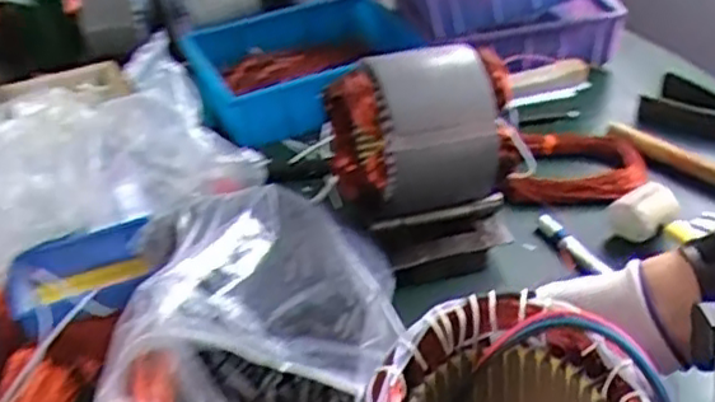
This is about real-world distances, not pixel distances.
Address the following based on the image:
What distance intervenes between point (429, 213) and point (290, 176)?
256mm

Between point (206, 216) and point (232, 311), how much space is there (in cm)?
16.1

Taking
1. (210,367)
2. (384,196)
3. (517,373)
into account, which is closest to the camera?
(517,373)

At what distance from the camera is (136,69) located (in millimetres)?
1073

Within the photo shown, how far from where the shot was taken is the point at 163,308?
61.3 cm

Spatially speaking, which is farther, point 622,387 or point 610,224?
point 610,224

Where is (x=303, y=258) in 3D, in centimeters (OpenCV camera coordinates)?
(-5.0, 5.4, 70.9)

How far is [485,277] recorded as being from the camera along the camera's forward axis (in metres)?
0.83

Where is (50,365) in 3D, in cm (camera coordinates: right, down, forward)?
(-28.7, 15.4, 71.3)

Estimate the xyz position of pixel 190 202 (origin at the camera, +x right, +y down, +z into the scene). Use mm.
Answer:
(-179, 2, 818)

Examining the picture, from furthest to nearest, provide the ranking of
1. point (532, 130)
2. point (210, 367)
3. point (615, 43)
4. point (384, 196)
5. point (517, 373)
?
point (615, 43) > point (532, 130) > point (384, 196) > point (210, 367) > point (517, 373)

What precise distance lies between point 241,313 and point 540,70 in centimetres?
71.7

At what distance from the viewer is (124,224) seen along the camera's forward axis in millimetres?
843

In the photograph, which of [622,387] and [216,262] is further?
[216,262]

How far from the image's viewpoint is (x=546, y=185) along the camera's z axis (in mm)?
918

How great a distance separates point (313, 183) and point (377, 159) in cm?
28.0

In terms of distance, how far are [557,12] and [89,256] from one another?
849mm

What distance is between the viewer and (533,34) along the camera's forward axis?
115.9 centimetres

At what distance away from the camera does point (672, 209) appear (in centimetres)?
84.3

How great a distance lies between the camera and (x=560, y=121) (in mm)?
1102

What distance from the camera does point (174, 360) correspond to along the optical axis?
60.9 centimetres

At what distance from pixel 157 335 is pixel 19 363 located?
18.0 centimetres
